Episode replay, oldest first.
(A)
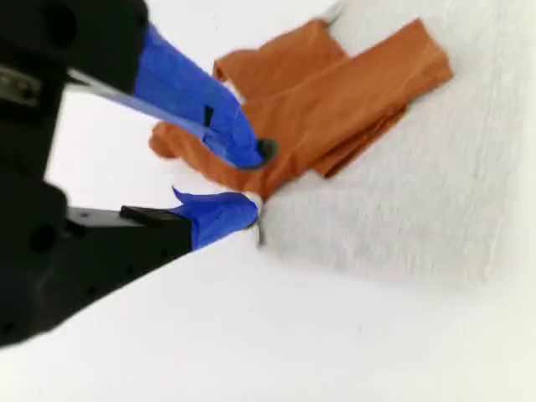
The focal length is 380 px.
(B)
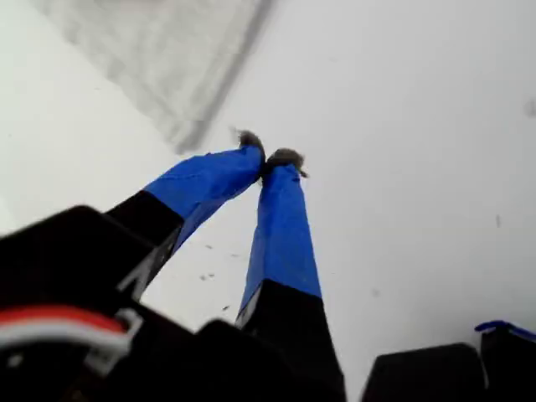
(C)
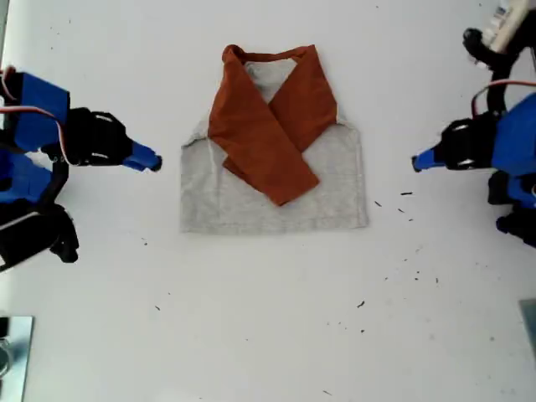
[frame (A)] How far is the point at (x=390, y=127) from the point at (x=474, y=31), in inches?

2.8

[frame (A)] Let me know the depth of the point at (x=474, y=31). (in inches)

8.7

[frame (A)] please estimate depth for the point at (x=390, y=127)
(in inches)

9.1

